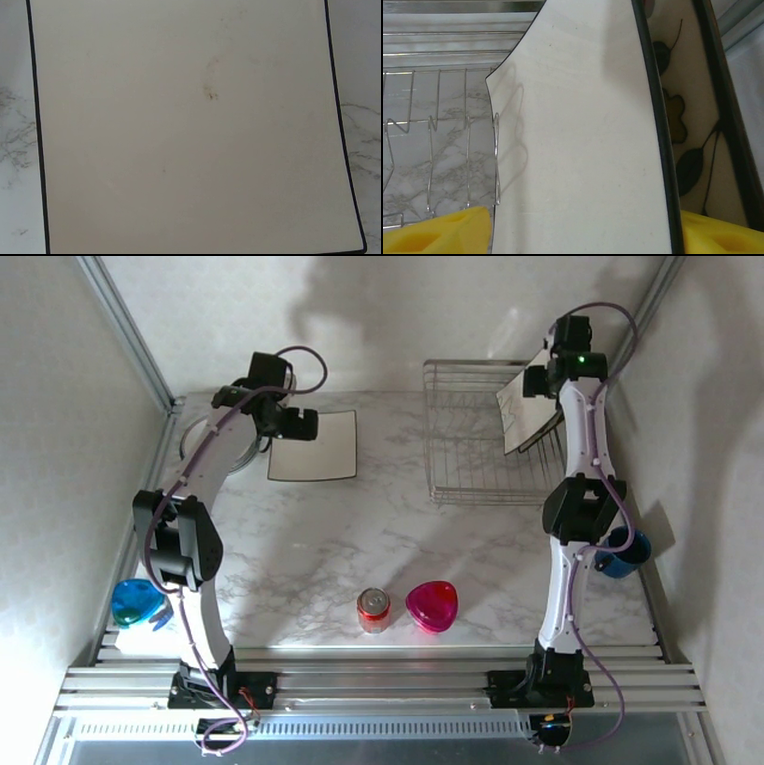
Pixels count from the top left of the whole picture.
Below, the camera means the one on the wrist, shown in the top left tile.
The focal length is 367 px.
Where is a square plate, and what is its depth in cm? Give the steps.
Position in the image: (191, 117)
Opposite edges: (37, 132), (338, 103)
Size in pixels = √((338 - 37)² + (132 - 103)²) = 302 px
Actual size ≈ 21.8 cm
Depth = focal length × actual size / size in pixels = 367 × 21.8 / 302 = 26.5 cm
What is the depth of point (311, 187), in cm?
25.7
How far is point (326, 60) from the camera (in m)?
0.26
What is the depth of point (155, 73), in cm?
27.4
